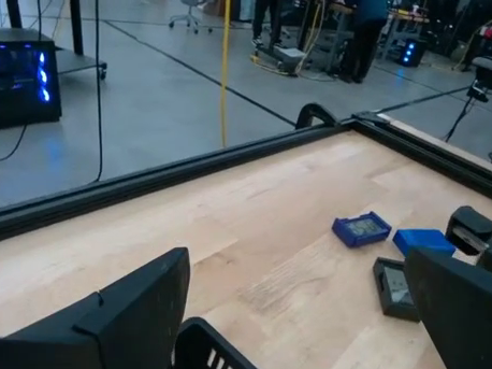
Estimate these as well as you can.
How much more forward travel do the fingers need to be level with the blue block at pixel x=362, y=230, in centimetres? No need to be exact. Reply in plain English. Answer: 26 cm along the approach axis.
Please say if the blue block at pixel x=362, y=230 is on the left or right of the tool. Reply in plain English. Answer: I'm going with right.
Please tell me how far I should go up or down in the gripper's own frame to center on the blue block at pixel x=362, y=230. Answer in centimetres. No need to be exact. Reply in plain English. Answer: It's 11 cm down in the gripper's frame.
